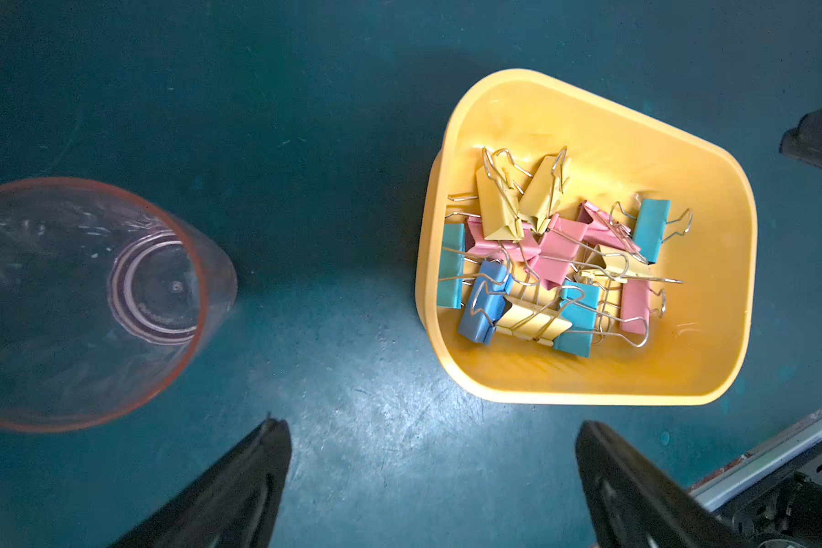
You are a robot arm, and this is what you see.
**Would it be wrong to say the pink clip located at <555, 246> is in the right half of the picture?**
no

**Suppose the image is mirrored across its horizontal midline. Is the pink clip located at <555, 246> then right or left of centre?**
right

**During a right-to-left gripper sweep in the camera's view, is the yellow clip located at <540, 202> reached before or after the gripper's present spot?**
before

**Gripper yanks the yellow clip located at <540, 202> sideways, camera view: which way does it go, right or left?**
left

